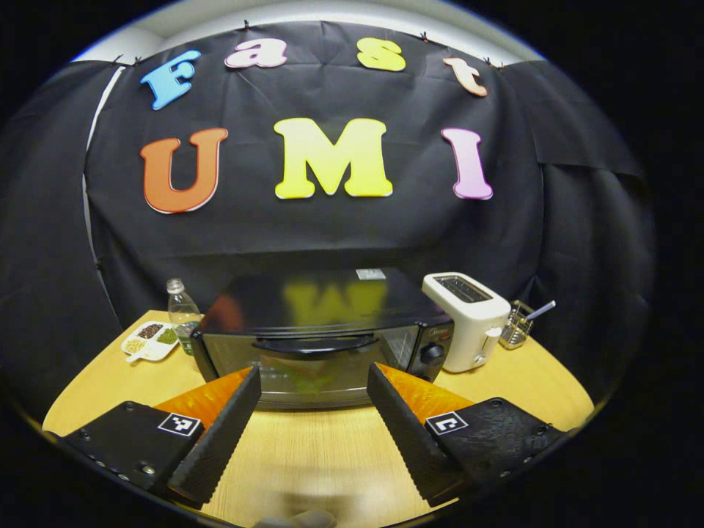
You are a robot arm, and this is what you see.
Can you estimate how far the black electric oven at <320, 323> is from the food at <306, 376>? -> about 0.09m
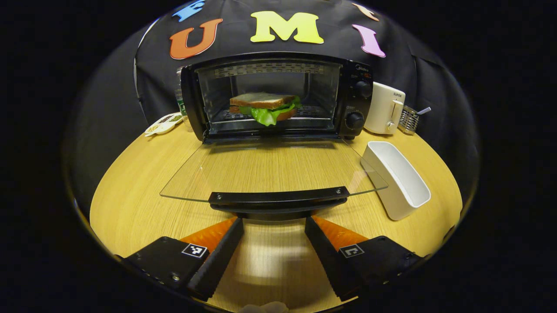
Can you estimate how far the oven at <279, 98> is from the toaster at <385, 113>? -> about 0.25m
